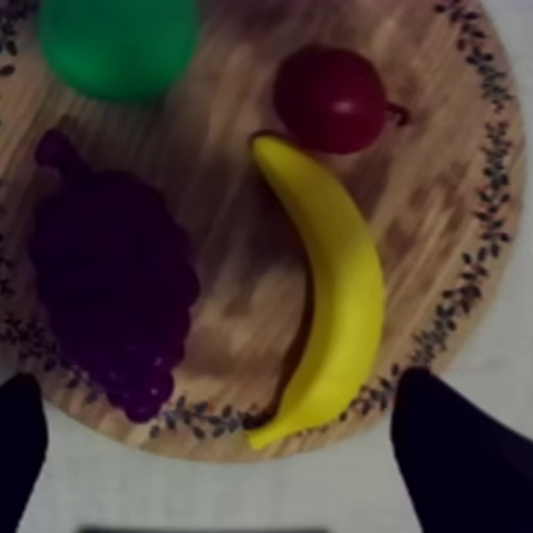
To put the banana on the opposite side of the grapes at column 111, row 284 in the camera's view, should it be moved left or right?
left
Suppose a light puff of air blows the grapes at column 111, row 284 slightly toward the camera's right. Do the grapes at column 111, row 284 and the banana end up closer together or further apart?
closer together
